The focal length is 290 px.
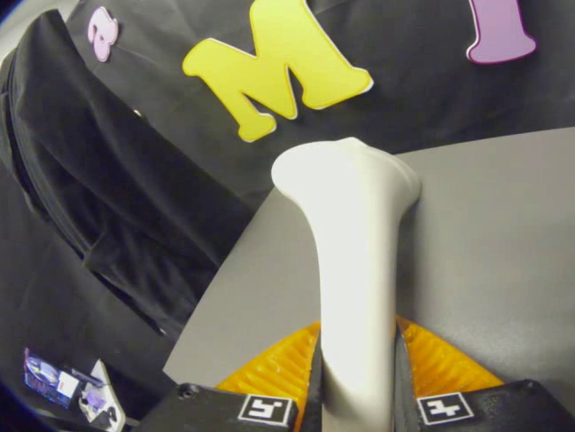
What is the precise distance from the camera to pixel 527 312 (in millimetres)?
109

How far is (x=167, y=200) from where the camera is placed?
0.287m

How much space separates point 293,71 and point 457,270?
482 mm

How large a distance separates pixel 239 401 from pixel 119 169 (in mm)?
266

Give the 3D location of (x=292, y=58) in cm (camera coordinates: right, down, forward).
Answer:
(-0.9, -32.2, 45.5)

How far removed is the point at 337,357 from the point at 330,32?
527 millimetres

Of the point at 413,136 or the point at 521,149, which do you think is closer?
the point at 521,149

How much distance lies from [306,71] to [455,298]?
0.488 m

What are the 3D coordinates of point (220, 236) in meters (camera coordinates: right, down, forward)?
(-0.079, 0.026, 0.331)

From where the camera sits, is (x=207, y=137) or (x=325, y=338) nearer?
(x=325, y=338)

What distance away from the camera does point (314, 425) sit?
64 millimetres

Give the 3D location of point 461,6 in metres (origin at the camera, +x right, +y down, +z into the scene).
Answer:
(0.252, -0.411, 0.293)

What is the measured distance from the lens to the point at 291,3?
369 millimetres

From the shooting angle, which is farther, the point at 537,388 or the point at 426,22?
the point at 426,22

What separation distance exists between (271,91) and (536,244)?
1.765 feet

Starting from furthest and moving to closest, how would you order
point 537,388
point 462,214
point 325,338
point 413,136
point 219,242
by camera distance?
point 413,136 > point 219,242 > point 462,214 > point 325,338 > point 537,388

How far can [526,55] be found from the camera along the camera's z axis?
1.028ft

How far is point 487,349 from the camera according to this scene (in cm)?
11.1

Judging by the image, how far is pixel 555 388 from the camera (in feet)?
0.220

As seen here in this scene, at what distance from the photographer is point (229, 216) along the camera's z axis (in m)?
0.338

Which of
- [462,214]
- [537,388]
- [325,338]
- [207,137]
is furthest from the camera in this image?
[207,137]

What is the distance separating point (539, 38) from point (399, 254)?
551 mm

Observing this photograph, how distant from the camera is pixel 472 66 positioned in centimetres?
37.7
